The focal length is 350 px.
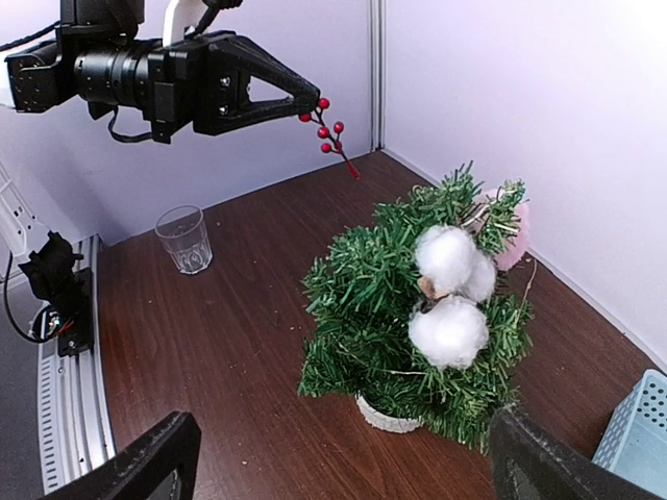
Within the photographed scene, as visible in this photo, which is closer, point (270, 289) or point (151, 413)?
point (151, 413)

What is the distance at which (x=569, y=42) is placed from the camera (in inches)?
14.81

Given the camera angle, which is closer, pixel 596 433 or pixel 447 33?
pixel 596 433

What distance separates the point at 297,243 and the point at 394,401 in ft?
1.379

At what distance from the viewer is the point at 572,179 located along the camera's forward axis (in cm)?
46.9

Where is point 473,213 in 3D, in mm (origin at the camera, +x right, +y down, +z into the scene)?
(84, -21, 207)

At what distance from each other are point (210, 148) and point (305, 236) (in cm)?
30.0

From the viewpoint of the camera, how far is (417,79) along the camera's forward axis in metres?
0.697

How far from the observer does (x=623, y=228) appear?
0.410m

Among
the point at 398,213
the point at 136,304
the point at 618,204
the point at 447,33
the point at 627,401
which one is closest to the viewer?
the point at 398,213

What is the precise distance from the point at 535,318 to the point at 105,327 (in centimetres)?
66.6

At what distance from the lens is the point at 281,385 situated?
41.0cm

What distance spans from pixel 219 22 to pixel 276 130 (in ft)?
0.914

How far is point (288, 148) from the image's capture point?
0.796m

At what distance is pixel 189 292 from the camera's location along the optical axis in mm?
530

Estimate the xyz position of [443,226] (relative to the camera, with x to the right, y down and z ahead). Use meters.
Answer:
(0.055, -0.011, 0.181)

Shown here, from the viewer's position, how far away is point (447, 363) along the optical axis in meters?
0.178
